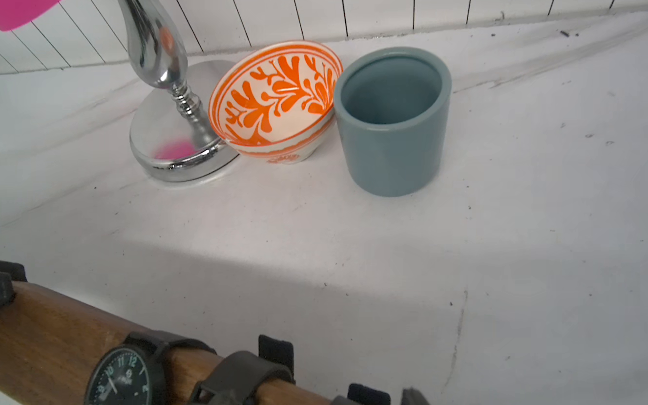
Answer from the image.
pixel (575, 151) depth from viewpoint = 254 millimetres.
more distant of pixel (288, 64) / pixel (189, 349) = Pixel (288, 64).
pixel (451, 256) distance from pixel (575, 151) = 125 millimetres.
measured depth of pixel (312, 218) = 269 millimetres.
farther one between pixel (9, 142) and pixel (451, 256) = Pixel (9, 142).
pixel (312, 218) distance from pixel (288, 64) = 137 millimetres.
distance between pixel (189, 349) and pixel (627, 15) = 441 millimetres.
